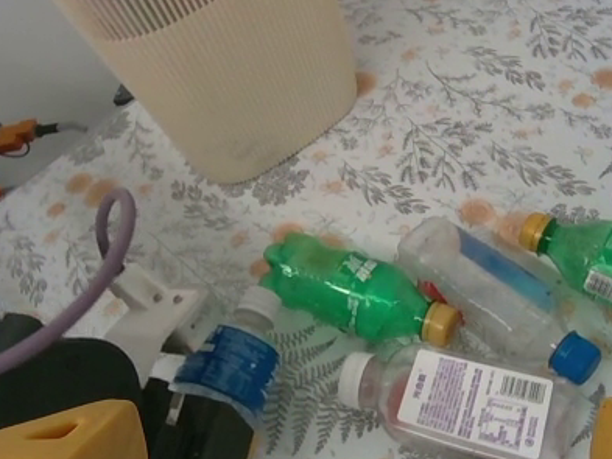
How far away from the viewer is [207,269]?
585 mm

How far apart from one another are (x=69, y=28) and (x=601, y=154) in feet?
2.046

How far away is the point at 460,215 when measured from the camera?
530 millimetres

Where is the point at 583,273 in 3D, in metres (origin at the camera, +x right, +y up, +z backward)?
(0.193, -0.031, -0.413)

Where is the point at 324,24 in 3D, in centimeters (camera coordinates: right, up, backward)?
(1.7, 18.7, -55.3)

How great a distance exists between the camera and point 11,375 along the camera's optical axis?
24.2 centimetres

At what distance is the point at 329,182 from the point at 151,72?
19.5cm

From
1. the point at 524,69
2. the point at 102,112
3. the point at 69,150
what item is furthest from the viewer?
the point at 102,112

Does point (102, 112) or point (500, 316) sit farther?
point (102, 112)

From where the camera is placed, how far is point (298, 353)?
503mm

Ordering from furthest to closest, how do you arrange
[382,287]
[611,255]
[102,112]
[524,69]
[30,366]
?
[102,112] > [524,69] > [382,287] > [611,255] > [30,366]

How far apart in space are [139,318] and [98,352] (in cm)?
12.5

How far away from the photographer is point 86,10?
454mm

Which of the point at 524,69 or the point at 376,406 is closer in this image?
the point at 376,406

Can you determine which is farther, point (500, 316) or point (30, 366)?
point (500, 316)

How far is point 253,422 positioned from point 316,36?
0.336m

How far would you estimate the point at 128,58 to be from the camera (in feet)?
1.608

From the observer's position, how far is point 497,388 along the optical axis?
0.395 m

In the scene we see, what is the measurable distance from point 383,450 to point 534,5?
1.657ft

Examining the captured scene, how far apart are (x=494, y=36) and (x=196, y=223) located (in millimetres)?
376

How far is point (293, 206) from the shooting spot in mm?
597

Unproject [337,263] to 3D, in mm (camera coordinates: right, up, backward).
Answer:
(24, -26, -469)

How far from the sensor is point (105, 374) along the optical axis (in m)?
0.272
